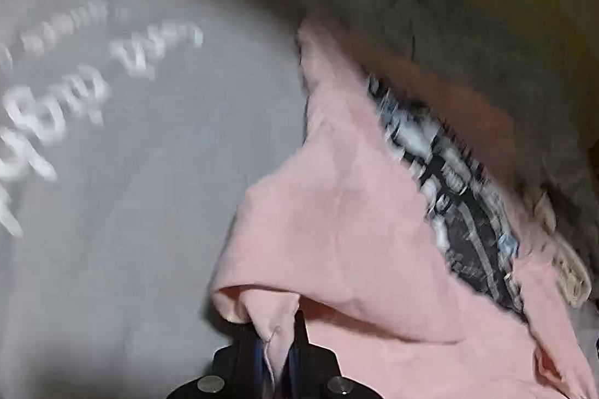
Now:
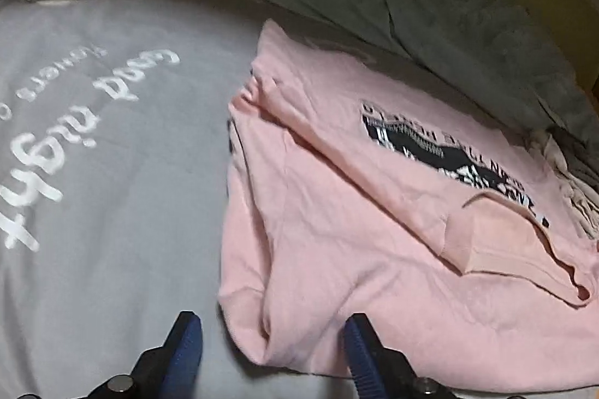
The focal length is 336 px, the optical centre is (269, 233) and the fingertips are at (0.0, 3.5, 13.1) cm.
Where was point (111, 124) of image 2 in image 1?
[122, 98]
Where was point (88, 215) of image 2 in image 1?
[82, 203]
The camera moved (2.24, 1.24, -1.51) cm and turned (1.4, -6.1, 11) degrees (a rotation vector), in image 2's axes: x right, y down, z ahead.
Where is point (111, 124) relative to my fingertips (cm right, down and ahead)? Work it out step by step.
Same point in image 1: (122, 98)
Lens distortion: large, but it has little effect on this depth
Without the rotation = (122, 98) rotated by (-1.4, 6.1, -11) degrees = (143, 138)
Disparity in x = 143 - 111 = 32 px
Pixels from centre = 143 - 269 = -126 px
Depth = (focal length × move right - pixels from centre × move ahead) / disparity = (336 × 2.24 - (-126) × (-1.51)) / 32 = (752.64 - 190.26) / 32 = 562.38 / 32 = 17.6 cm
Right of the camera ≈ -9.3 cm
Down from the camera ≈ -6.4 cm
From the fingertips = (right, down, depth) - fingertips = (-9.3, -6.4, 17.6) - (0.0, 3.5, 13.1) = (-9.3, -9.9, 4.5) cm
Between the fingers? no
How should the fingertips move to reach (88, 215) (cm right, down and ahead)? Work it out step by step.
Same point in image 1: (82, 203)
Lens distortion: large, but it has little effect on this depth
Without the rotation = (82, 203) rotated by (-1.4, 6.1, -11) degrees = (125, 244)
Disparity in x = 125 - 88 = 37 px
Pixels from centre = 125 - 269 = -144 px
Depth = (focal length × move right - pixels from centre × move ahead) / disparity = (336 × 2.24 - (-144) × (-1.51)) / 37 = (752.64 - 217.44) / 37 = 535.2 / 37 = 14.5 cm
Right of the camera ≈ -8.7 cm
Down from the camera ≈ -0.9 cm
From the fingertips = (right, down, depth) - fingertips = (-8.7, -0.9, 14.5) - (0.0, 3.5, 13.1) = (-8.7, -4.4, 1.4) cm
Between the fingers? no
